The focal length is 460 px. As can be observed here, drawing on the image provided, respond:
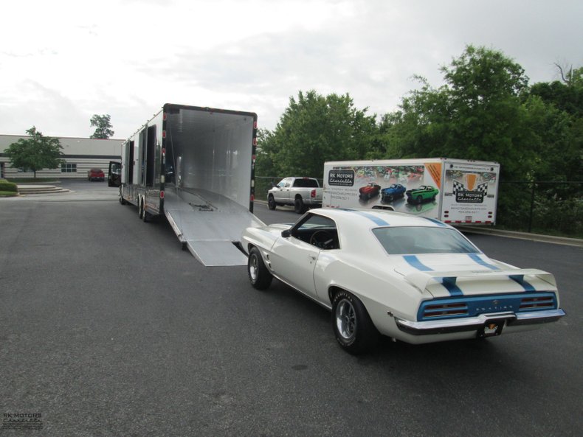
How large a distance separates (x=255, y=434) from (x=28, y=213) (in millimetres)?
17418

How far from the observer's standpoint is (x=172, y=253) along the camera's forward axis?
33.2 ft

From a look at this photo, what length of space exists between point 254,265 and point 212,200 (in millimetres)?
7952

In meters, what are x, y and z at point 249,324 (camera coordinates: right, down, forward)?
(-0.50, 1.25, 5.45)

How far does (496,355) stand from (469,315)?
1082 millimetres

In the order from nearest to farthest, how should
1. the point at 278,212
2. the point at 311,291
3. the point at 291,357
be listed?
1. the point at 291,357
2. the point at 311,291
3. the point at 278,212

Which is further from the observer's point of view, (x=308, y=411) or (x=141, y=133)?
(x=141, y=133)

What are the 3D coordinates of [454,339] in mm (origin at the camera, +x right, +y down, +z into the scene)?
(1381, 1027, 3932)

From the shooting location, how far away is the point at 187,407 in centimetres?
346

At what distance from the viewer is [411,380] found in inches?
159

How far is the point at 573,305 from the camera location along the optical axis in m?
6.79

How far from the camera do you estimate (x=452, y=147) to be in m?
19.4

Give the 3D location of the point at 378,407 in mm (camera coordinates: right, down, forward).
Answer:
(659, 1442, 3523)

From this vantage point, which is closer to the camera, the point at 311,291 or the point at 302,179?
the point at 311,291

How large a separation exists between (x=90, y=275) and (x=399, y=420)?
6048mm

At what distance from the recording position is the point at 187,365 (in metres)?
4.20

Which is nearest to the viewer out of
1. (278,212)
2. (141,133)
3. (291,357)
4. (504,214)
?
(291,357)

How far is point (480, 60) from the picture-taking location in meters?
18.8

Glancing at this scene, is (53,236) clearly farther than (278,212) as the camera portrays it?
No

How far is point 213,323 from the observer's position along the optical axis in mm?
5434

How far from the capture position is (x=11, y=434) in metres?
3.03

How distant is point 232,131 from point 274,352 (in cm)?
991

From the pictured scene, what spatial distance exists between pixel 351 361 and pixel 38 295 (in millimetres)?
4539
